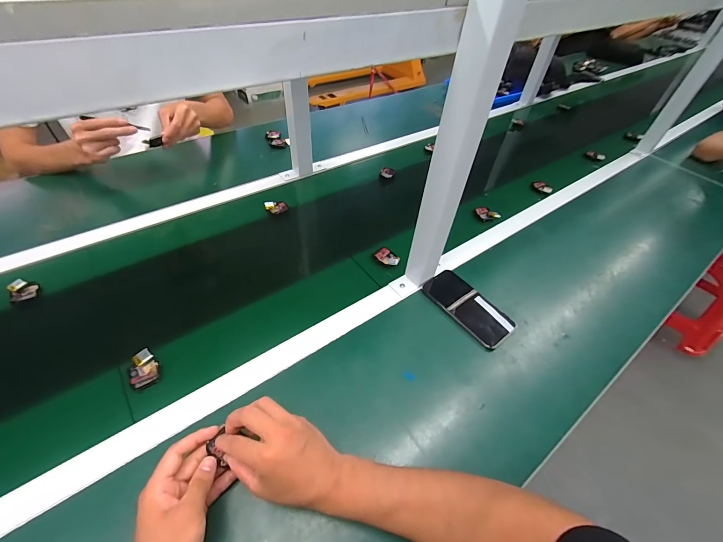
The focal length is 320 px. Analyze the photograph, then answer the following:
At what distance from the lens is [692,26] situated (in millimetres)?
1705

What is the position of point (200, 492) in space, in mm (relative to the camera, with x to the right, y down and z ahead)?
(-160, 221, 320)

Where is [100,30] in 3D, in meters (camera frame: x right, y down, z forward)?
(-0.149, -0.137, 0.183)

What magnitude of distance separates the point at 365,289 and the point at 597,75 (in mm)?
1499

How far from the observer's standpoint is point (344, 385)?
0.462 m

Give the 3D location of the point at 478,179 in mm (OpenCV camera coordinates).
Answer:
(520, -410, 1435)

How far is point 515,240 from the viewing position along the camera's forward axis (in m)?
0.669

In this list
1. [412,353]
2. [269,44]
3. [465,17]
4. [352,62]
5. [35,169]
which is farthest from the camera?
[35,169]

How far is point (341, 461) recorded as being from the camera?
341 mm

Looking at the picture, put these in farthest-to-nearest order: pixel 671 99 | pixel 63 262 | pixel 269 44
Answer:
pixel 671 99
pixel 63 262
pixel 269 44

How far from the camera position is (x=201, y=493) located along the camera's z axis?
0.320 metres

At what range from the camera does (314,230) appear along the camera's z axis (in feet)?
3.088

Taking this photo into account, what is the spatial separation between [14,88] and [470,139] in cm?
39.4

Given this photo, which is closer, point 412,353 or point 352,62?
point 352,62

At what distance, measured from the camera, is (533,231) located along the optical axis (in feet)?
2.261

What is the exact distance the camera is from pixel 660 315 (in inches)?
21.93

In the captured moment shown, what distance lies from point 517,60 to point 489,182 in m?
0.460

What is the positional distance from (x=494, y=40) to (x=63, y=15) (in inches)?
13.04

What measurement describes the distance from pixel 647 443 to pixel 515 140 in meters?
1.287

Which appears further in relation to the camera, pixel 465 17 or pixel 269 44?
pixel 465 17

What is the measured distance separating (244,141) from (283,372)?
2.404 feet

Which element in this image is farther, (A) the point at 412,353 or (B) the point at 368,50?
(A) the point at 412,353

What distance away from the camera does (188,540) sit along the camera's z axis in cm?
28.6
